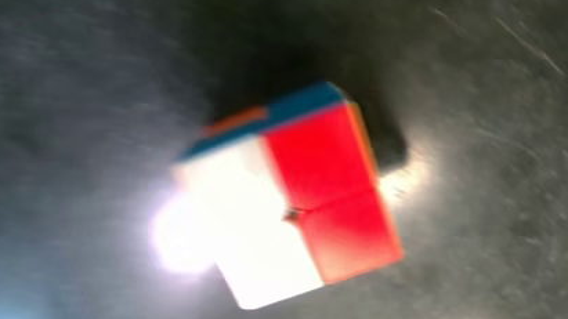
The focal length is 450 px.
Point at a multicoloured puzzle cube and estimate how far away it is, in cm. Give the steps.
Pixel: (277, 177)
Endpoints: (207, 226), (374, 166)
Size in pixels = sqrt((374 - 207)^2 + (226 - 166)^2) = 177 px
Physical size ≈ 4.9 cm
Depth = focal length * physical size / size in pixels = 450 * 4.9 / 177 = 12.5 cm
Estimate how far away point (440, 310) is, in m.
0.205
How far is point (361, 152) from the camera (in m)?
0.120
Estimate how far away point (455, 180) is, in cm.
18.2
